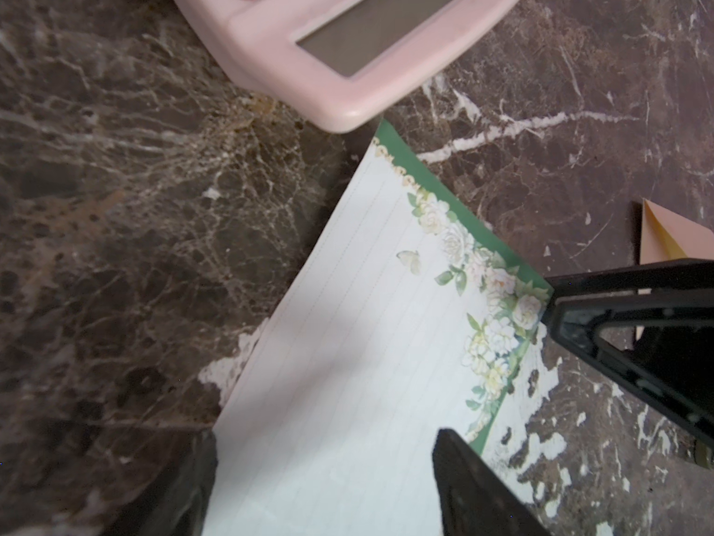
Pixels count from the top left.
distance from camera to the point at (431, 236) in cm? Just the number.
Answer:
14.4
Give the depth of the point at (142, 468) relative to the camera. Use cm. Just the number.
Answer:
8.4
What's the distance from my viewpoint to the point at (411, 518) in cm? Just the number.
Answer:
13.8
Find the distance between the point at (614, 20) and the camera. Use cm. Just the number.
Answer:
24.9
Let me know whether the point at (71, 391) is farther from the camera than 4 centimeters.
Answer:
yes
What's the z-distance of the point at (605, 65) from the camera in cm? Just the number.
Answer:
24.1
